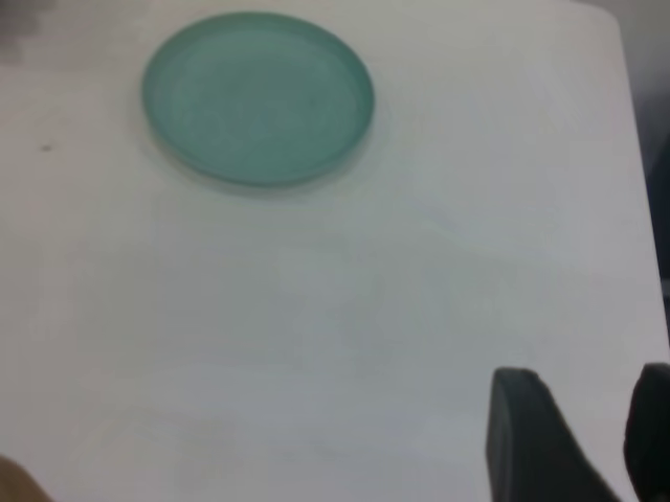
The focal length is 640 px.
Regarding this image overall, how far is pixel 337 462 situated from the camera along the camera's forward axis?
1.395 ft

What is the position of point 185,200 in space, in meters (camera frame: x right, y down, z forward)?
(-0.118, -0.046, 0.525)

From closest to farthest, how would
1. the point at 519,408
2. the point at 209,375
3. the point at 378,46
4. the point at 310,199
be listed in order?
the point at 519,408, the point at 209,375, the point at 310,199, the point at 378,46

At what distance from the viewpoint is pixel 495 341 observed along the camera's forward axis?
482mm

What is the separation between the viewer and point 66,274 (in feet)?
1.576

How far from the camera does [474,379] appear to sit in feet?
1.526

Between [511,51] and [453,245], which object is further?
[511,51]

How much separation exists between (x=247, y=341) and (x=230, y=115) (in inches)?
8.62

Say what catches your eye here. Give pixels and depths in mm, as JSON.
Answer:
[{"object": "green plate", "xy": [260, 96], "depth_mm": 587}]

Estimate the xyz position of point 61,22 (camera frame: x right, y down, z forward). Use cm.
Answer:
(-25.8, -22.6, 61.9)

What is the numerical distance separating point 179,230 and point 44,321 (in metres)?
0.119

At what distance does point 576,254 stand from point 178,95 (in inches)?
14.66

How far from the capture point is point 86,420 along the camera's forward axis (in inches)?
16.75

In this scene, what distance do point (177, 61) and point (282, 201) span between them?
18.2cm

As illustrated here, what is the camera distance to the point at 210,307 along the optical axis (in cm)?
47.6

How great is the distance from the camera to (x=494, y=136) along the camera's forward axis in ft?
1.945

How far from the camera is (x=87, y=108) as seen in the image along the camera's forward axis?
566 mm

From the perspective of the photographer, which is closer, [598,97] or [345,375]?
[345,375]
